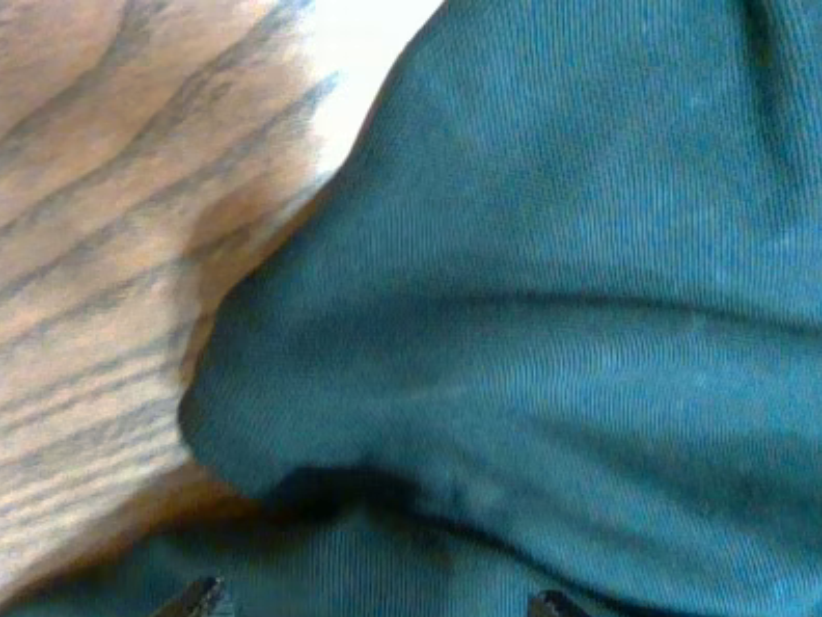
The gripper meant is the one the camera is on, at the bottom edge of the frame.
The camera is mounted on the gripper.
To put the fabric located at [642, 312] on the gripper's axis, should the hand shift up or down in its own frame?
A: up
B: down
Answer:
A
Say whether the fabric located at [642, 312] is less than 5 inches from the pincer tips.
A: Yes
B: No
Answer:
A
